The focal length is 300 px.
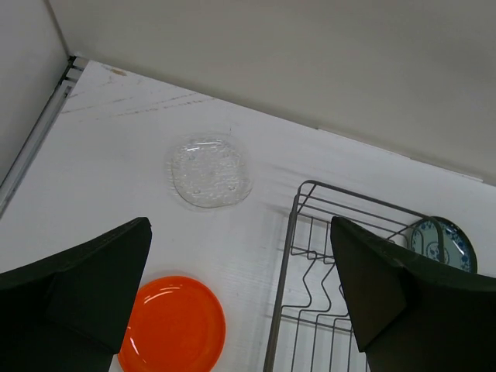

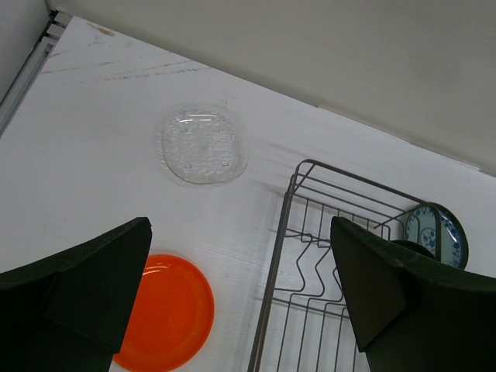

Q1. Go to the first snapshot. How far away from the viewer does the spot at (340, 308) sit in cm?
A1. About 50.7 cm.

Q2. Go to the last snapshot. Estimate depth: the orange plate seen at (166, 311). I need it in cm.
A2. About 41.8 cm.

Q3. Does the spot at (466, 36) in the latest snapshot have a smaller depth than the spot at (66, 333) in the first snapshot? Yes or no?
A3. No.

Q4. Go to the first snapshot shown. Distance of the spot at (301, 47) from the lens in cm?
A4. About 48.1 cm.

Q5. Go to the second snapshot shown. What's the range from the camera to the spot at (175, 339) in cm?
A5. About 41.1 cm.

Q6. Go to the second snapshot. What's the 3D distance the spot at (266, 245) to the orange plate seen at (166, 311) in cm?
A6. About 17.9 cm.

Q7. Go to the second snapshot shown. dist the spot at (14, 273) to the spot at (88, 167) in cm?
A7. About 41.2 cm.

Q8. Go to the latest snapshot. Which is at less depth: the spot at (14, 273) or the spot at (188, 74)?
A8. The spot at (14, 273).

